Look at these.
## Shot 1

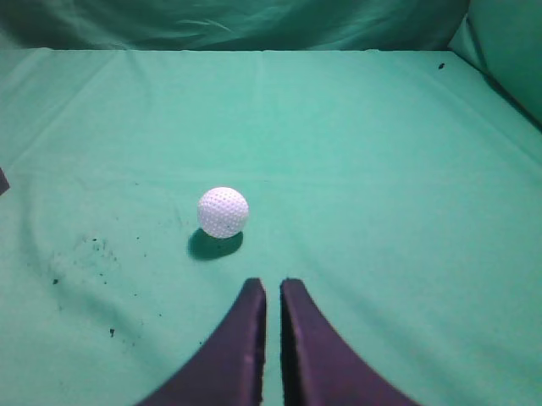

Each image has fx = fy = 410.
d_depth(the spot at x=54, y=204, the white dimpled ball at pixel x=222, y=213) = 0.060 metres
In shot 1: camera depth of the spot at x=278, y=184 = 0.388 metres
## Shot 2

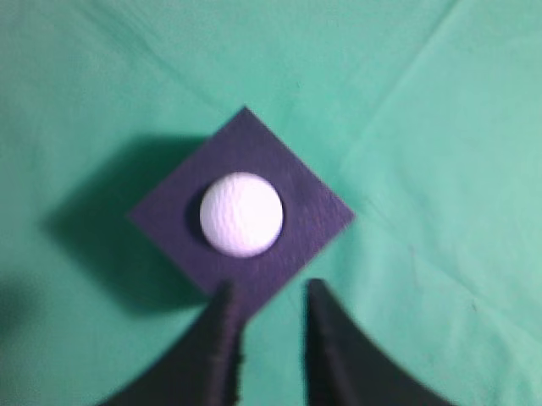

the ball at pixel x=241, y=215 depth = 0.190 metres
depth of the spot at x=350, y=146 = 0.297 metres
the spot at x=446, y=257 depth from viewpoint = 0.292 metres
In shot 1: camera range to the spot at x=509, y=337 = 0.258 metres
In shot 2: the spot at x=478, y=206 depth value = 0.295 metres
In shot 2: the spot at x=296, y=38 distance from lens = 0.303 metres
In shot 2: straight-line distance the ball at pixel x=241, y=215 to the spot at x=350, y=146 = 0.134 metres
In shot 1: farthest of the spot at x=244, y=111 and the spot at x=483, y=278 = the spot at x=244, y=111
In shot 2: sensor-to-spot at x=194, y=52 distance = 0.300 metres
